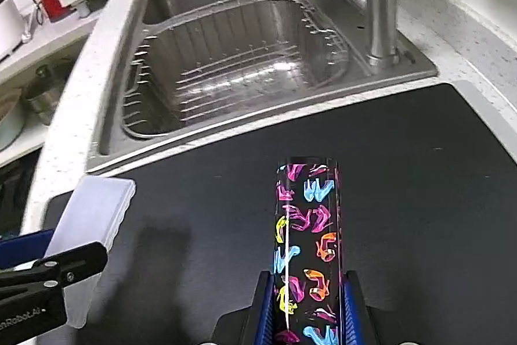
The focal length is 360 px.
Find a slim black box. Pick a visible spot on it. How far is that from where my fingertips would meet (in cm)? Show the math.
Where the fingertips would meet: at (311, 295), depth ≈ 12.9 cm
Slim black box: at (308, 261), depth ≈ 11.0 cm
Ahead = object depth - fingertip depth = 11.0 - 12.9 = -1.9 cm
Right of the fingertips ≈ -0.1 cm
Down from the fingertips ≈ -1.6 cm
Straight-line distance = √(ahead² + right² + down²) = √((-1.9)² + (-0.1)² + (-1.6)²) = 2.5 cm
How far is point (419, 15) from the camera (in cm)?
42.9
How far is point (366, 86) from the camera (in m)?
0.35
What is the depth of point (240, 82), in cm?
62.6
